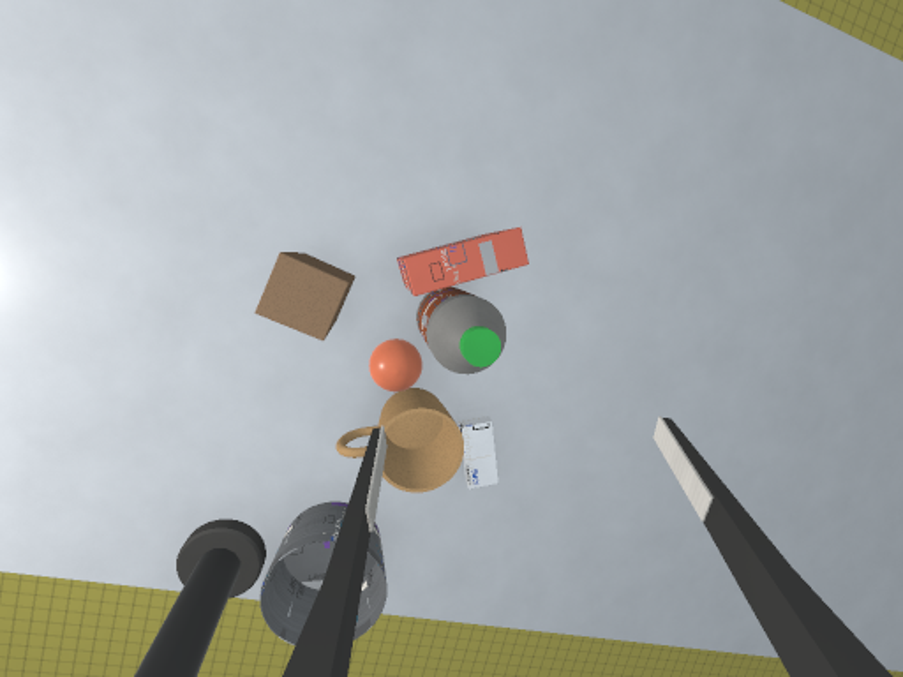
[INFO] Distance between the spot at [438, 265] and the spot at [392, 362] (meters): 0.131
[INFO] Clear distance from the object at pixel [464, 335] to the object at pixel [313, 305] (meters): 0.075
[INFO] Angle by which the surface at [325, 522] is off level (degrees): 85
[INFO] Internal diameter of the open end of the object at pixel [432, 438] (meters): 0.081
